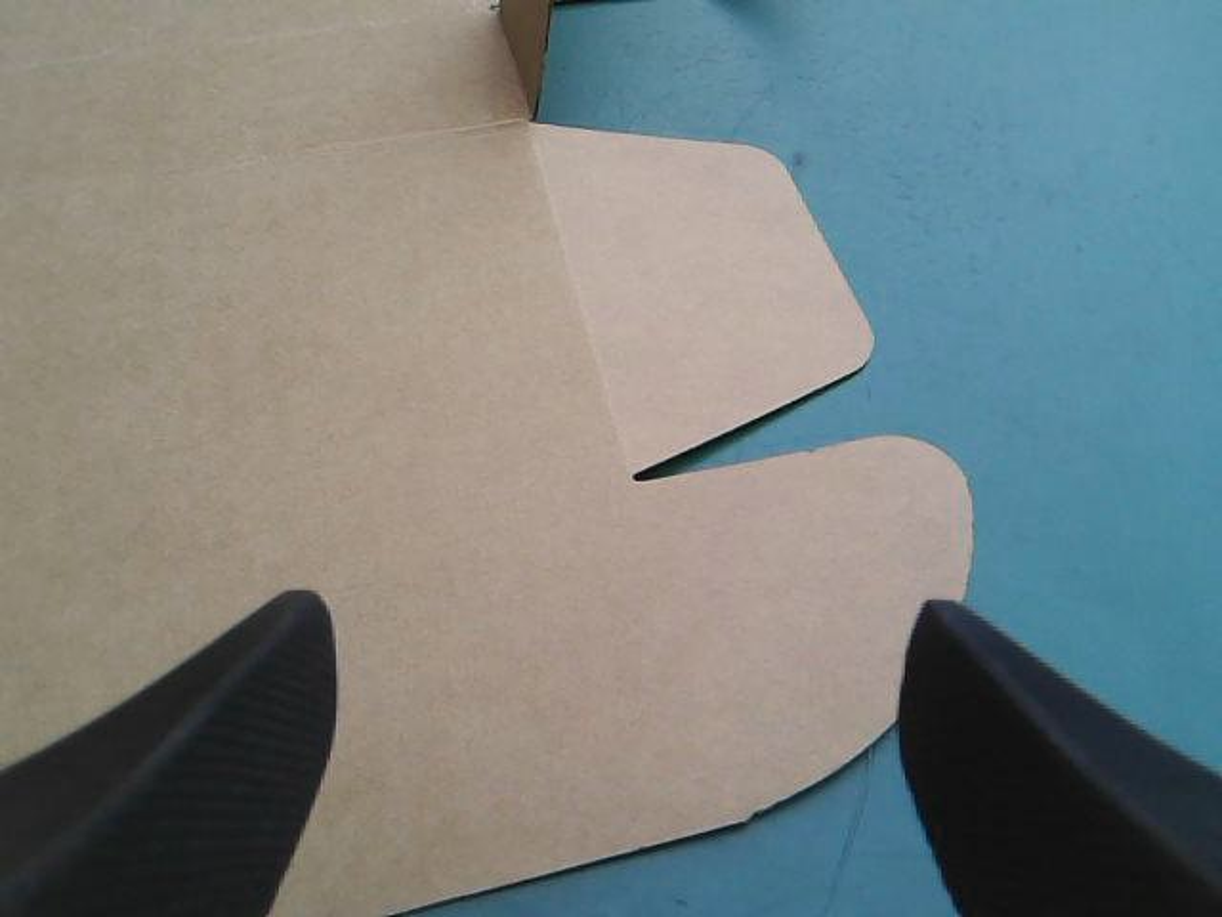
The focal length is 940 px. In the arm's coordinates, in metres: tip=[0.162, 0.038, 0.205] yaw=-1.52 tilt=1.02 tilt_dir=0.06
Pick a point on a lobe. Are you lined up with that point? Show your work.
Lobe: at (800, 556)
Where the gripper would land if lowered vertically: (608, 887)
Error right in the picture ≈ 0.057 m
Error up in the picture ≈ 0.089 m
Picture right, in the arm's axes = (cos(yaw), sin(yaw)) = (cos(-1.52), sin(-1.52)) = (0.051, -0.999)
Picture up, in the arm's axes = (-sin(yaw), cos(yaw)) = (0.999, 0.051)
Move = error right · picture right + error up · picture up = 0.057 · (0.051, -0.999) + 0.089 · (0.999, 0.051) = (0.092, -0.052) m
New position = tip + move = (0.162, 0.038) + (0.092, -0.052) = (0.254, -0.014) m
Distance to move = √(0.092² + (-0.052)²) = 0.106 m
Lined up (within 0.02 m)? 0.106 ≥ 0.02, so no
